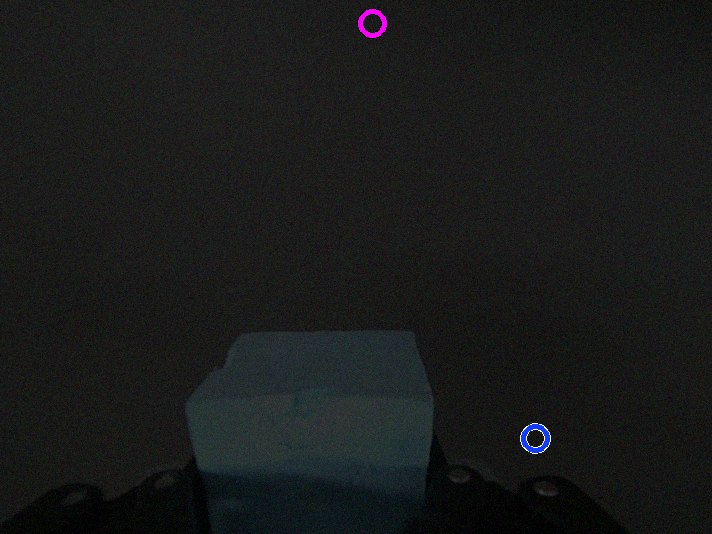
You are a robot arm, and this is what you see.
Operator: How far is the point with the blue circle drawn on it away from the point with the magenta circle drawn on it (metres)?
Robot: 0.424 meters
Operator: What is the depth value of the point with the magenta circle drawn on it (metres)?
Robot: 0.386 meters
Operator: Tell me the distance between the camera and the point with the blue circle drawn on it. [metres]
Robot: 0.477 meters
